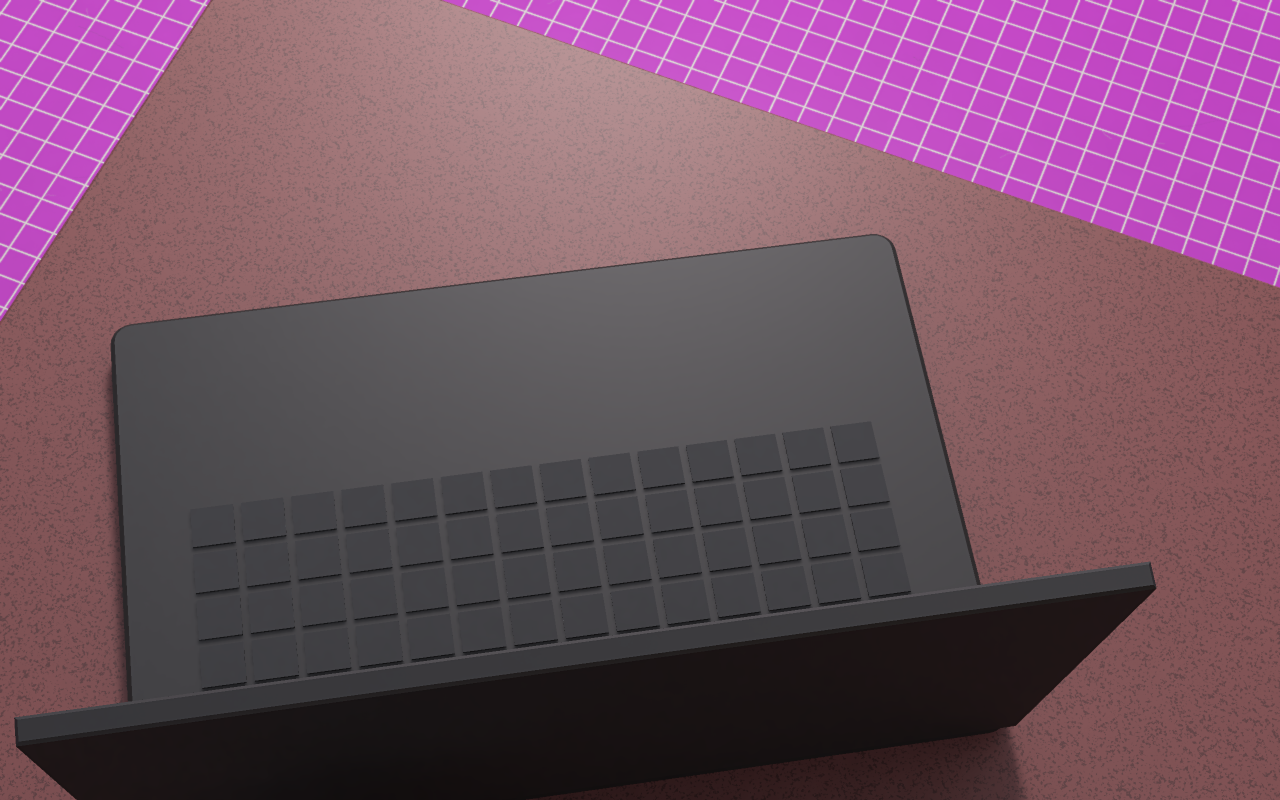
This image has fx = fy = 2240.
what depth is point (176, 725) at
A: 606 millimetres B: 970 millimetres
=> A
Out of point (1142, 771) and point (38, 718), which is closer in?
A: point (38, 718) B: point (1142, 771)
=> A
Calculate the distance from the laptop at pixel (551, 530) to point (183, 678).
A: 256 millimetres B: 146 millimetres
=> B
